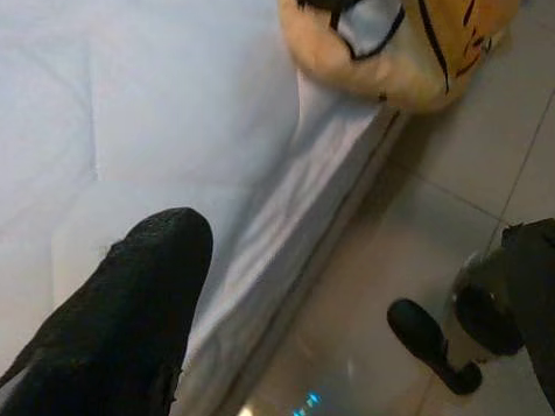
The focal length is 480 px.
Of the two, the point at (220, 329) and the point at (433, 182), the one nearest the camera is the point at (220, 329).
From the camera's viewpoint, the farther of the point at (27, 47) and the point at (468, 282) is the point at (468, 282).
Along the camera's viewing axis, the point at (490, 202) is 0.879 metres out.
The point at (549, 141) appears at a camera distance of 0.929 metres.
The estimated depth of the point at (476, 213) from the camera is 0.871 metres.
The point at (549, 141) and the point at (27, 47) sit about 0.967 metres from each other.
